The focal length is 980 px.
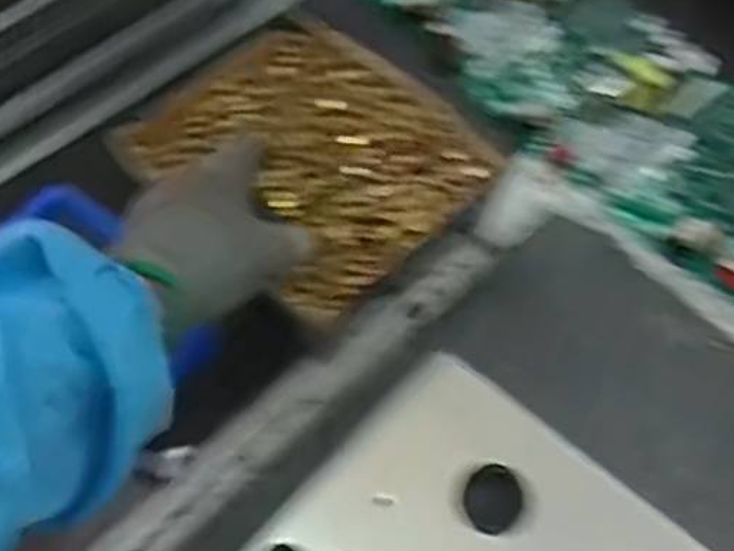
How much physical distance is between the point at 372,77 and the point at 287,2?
12.3cm

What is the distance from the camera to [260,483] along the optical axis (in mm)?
575

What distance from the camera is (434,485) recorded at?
56.7 centimetres

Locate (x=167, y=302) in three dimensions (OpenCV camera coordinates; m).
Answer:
(-0.093, 0.013, 0.453)

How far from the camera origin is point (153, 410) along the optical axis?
0.426 m

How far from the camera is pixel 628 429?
63.4 centimetres

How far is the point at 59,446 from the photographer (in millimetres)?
391

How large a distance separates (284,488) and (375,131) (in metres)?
0.260

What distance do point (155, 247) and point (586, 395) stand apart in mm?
314

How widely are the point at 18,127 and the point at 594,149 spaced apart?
0.411 m

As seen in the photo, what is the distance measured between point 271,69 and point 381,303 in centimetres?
19.0

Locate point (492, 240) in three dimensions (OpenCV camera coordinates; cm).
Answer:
(8.6, -2.4, 68.7)

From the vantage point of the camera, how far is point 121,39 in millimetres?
715

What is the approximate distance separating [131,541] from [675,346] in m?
0.365

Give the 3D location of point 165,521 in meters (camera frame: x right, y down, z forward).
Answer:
(-0.119, 0.145, 0.566)

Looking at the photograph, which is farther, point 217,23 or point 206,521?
point 217,23

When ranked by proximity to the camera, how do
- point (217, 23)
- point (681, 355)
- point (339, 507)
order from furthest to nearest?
point (217, 23), point (681, 355), point (339, 507)

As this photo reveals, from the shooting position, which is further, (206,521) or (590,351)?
(590,351)

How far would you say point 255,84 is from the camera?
27.43 inches

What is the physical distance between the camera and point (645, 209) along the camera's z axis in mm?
694

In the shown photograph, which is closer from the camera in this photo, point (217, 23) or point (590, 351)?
point (590, 351)

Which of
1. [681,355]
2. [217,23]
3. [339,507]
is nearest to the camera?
[339,507]

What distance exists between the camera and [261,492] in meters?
0.566
